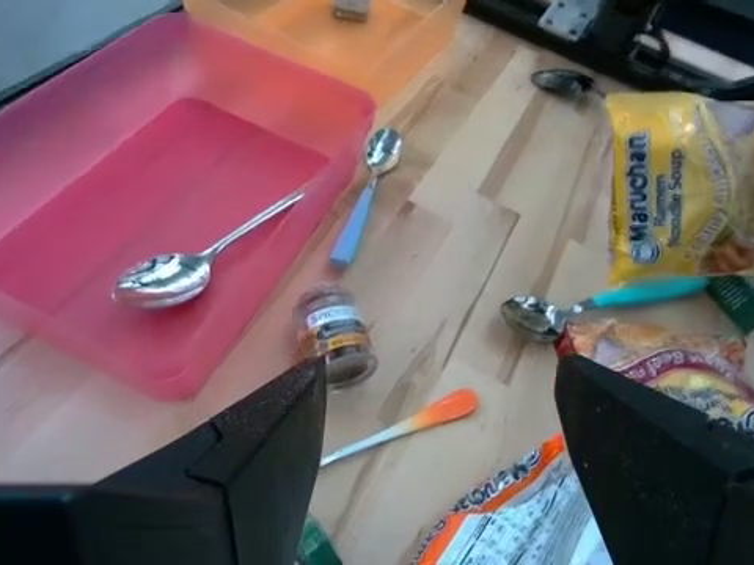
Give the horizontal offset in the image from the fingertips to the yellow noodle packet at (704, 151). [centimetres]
right: 18.4
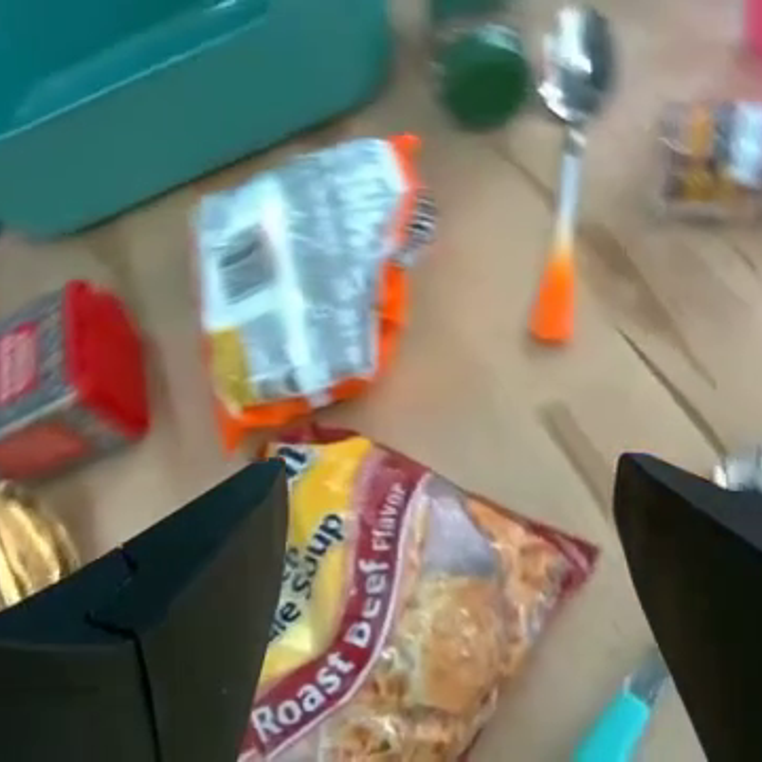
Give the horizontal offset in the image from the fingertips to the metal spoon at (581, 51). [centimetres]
right: 7.0
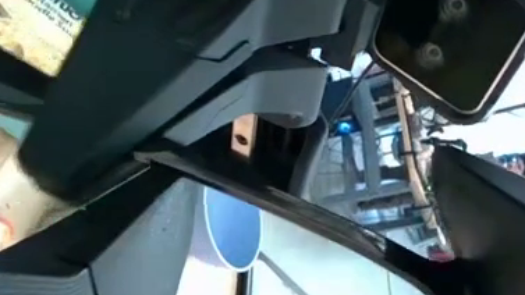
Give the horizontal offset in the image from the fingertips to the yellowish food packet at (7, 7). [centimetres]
left: 24.1
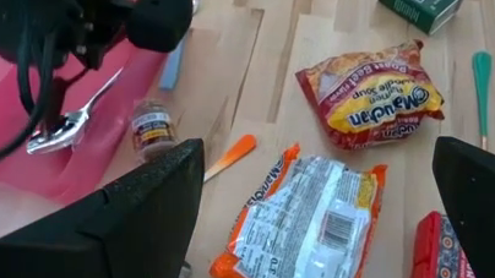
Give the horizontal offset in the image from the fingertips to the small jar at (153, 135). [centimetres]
left: 13.0
